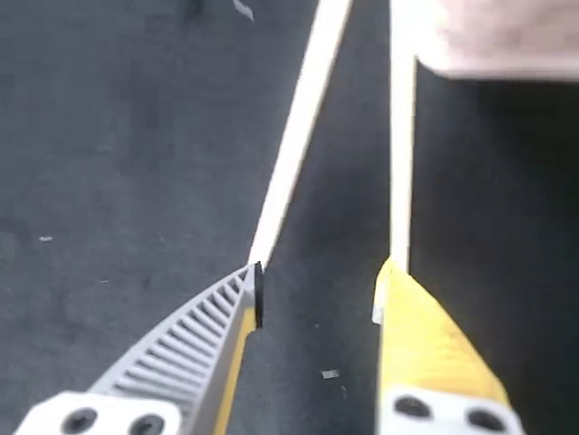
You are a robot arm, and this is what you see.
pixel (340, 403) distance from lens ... 160 millimeters
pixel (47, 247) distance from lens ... 160 millimeters
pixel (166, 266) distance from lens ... 157 millimeters
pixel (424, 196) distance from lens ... 144 millimeters
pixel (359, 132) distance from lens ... 142 millimeters
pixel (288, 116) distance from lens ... 142 millimeters
